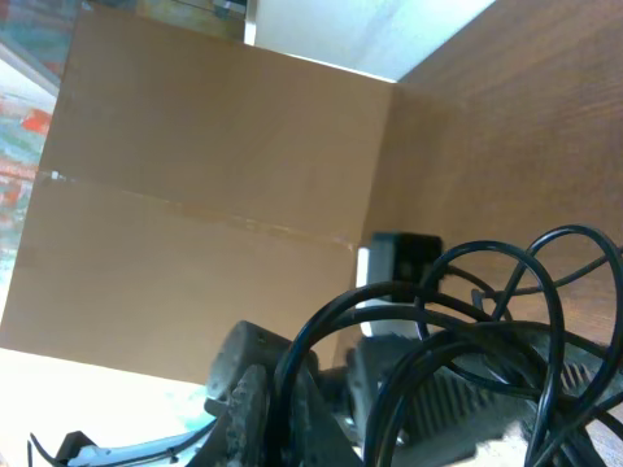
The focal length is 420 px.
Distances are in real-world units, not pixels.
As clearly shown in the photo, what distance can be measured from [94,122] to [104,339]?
49.6 cm

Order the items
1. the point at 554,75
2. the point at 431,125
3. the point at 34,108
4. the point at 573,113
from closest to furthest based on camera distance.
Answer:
the point at 573,113 → the point at 554,75 → the point at 431,125 → the point at 34,108

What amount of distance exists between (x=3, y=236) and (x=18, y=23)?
1186 millimetres

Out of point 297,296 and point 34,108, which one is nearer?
point 297,296

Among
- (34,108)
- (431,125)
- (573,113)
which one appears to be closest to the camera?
(573,113)

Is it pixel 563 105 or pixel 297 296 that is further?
pixel 297 296

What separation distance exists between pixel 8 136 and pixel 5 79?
0.363m

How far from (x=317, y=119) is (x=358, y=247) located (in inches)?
12.67

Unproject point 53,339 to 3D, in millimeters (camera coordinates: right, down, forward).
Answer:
(-584, 240, 914)

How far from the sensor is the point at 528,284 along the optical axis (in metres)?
0.460

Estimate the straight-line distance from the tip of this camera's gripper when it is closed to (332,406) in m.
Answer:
0.194

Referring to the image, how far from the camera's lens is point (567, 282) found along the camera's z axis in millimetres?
413

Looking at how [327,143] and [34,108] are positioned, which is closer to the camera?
[327,143]

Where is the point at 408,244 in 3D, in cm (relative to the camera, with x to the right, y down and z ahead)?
(5.7, 0.7, 25.4)

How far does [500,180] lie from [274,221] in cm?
55.6

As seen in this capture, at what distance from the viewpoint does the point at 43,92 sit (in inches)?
86.96

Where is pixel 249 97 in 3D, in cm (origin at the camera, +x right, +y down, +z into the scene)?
(-14.6, -31.9, 98.4)

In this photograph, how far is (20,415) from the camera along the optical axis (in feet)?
7.341

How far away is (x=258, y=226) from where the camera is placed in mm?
992

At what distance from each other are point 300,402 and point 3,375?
285.7 centimetres

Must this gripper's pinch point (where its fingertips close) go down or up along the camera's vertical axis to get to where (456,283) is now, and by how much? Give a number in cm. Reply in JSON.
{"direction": "down", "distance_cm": 3.4}

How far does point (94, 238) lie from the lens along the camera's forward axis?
927 millimetres

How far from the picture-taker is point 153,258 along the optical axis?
950mm

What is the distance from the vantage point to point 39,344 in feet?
2.980

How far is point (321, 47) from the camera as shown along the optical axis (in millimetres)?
934

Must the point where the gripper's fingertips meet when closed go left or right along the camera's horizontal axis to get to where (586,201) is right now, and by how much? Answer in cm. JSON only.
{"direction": "right", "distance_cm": 26.6}

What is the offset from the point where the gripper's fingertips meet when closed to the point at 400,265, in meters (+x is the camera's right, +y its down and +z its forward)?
(0.058, -0.016, 0.157)
